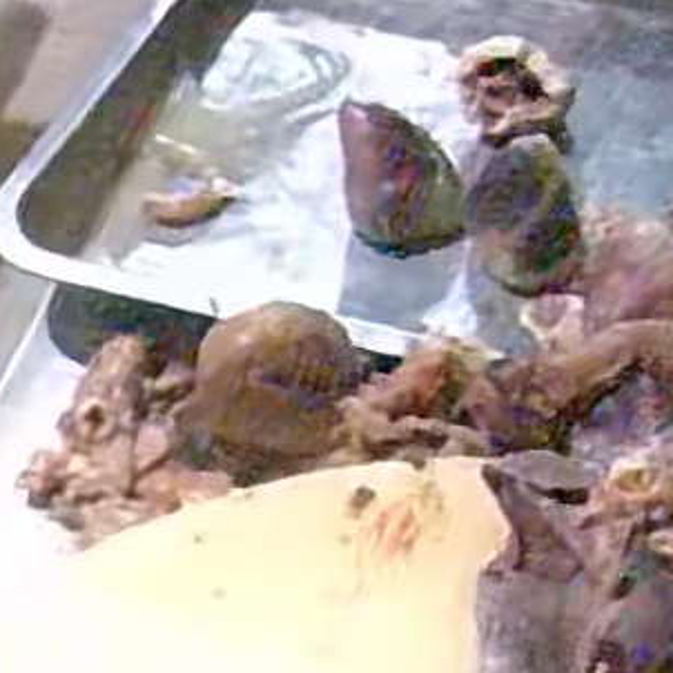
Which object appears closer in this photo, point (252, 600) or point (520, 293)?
point (252, 600)

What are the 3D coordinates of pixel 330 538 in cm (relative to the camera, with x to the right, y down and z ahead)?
(-0.2, 6.6, 42.1)

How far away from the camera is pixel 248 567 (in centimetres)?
41.7

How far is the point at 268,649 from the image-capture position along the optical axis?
39.9cm

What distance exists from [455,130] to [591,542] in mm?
311

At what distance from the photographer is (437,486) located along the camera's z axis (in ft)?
1.405

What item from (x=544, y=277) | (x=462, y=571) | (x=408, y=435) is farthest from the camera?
(x=544, y=277)

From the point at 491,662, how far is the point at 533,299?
0.214 m

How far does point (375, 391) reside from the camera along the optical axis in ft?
1.534

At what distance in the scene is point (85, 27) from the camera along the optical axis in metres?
2.228

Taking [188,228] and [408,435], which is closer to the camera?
[408,435]

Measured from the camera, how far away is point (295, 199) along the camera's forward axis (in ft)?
2.007

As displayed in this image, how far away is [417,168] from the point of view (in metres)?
0.577

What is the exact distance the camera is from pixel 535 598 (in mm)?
387

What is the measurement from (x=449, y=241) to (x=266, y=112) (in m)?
0.138

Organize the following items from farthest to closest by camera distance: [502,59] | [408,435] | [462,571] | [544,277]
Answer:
1. [502,59]
2. [544,277]
3. [408,435]
4. [462,571]

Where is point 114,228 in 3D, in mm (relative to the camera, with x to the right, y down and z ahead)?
(-102, -50, 593)

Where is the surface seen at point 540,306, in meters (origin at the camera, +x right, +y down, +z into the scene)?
(0.090, -0.013, 0.558)

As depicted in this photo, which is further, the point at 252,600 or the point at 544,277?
the point at 544,277

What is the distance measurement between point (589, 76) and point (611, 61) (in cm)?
1.5

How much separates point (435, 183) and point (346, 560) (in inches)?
8.55

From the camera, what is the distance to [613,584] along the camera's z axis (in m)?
0.370
